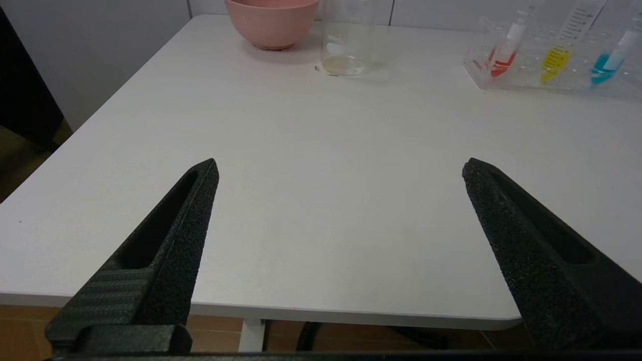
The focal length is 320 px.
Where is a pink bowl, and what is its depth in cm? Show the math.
Pixel: (273, 23)
Opposite edges: (233, 25), (312, 25)
Size in the image = 312 - 233 = 79 px
Real size ≈ 12.0 cm
Depth = focal length × real size / size in the image = 320 × 12.0 / 79 = 48.6 cm
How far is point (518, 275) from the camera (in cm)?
8.7
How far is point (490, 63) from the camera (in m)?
0.467
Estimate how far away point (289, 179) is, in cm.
30.8
